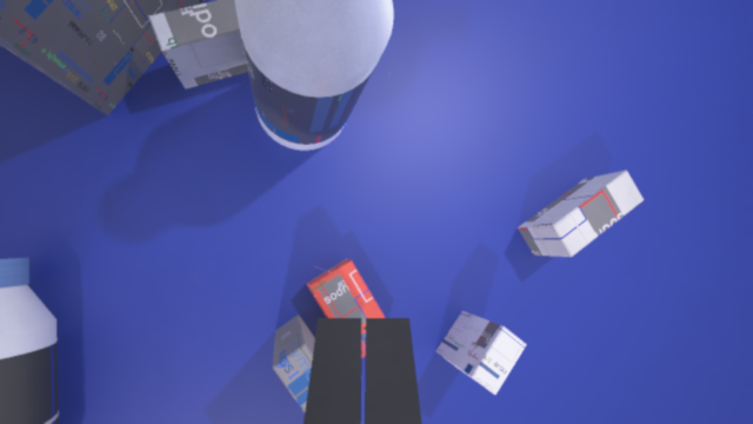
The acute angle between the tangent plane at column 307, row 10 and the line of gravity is 26 deg.
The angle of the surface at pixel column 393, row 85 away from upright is 90 deg.
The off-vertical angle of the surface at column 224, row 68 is 0 deg.
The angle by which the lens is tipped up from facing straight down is 14 deg.
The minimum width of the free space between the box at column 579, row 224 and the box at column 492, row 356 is 6.3 centimetres.
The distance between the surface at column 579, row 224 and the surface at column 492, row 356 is 10.0 centimetres.
